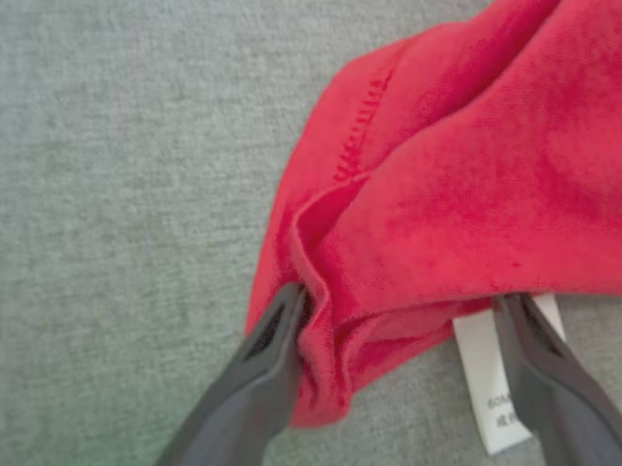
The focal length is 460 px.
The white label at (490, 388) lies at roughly 9.5 centimeters from the camera.
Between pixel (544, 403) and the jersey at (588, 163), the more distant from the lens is the jersey at (588, 163).
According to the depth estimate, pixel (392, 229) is 8.9 centimeters from the camera.
